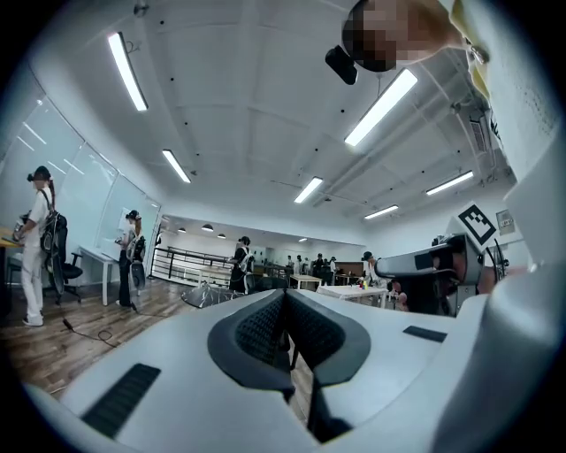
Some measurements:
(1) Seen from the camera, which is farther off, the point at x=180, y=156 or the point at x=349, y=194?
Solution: the point at x=349, y=194
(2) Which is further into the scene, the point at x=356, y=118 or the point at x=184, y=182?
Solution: the point at x=184, y=182
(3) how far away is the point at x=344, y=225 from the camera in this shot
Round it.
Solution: 6.4 m
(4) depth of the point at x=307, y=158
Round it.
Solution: 3.6 m
